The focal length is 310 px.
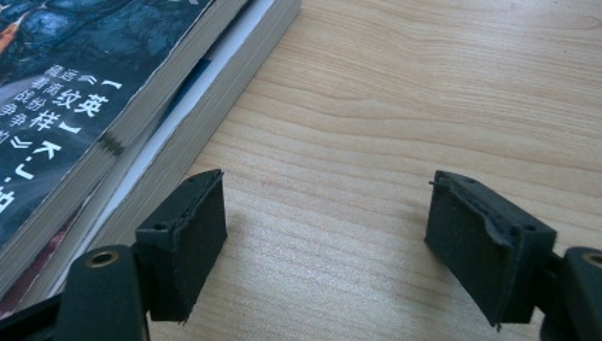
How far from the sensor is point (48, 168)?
76 mm

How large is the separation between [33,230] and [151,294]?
3.4 centimetres

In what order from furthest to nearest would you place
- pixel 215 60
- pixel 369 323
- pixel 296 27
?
pixel 296 27 > pixel 215 60 > pixel 369 323

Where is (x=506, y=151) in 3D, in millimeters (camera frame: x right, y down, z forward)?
(81, -7, 120)

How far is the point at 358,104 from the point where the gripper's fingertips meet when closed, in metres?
0.043

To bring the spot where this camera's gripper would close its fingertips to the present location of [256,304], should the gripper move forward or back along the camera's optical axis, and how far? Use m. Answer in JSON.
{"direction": "back", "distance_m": 0.019}

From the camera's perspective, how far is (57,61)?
9.8cm

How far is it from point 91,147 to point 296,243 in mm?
65

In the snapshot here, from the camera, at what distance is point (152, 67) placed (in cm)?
9.5

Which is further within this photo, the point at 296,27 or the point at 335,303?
the point at 296,27

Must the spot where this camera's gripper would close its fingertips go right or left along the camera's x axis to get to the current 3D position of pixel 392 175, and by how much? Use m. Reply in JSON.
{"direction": "right", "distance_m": 0.026}

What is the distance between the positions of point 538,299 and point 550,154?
0.083 metres

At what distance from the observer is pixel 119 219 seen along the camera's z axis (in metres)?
0.089

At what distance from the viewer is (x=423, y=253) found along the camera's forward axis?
10.1cm

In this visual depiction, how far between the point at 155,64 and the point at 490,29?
0.160 meters

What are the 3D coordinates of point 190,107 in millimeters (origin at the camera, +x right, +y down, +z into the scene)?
(-38, -22, 106)

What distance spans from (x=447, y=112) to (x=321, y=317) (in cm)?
9.6

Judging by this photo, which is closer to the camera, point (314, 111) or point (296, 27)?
point (314, 111)

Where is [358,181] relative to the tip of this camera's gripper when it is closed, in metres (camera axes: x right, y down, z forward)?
(0.013, -0.003, 0.001)

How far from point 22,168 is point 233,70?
0.243 ft

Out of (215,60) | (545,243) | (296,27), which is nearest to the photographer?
(545,243)

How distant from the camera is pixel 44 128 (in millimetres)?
83

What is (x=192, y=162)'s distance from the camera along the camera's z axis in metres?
0.116

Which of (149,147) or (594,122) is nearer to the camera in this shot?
(149,147)

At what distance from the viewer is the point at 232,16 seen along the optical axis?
120 mm

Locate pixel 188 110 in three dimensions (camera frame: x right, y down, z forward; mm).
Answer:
(-38, -20, 105)

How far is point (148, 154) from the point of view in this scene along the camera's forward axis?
0.314 ft
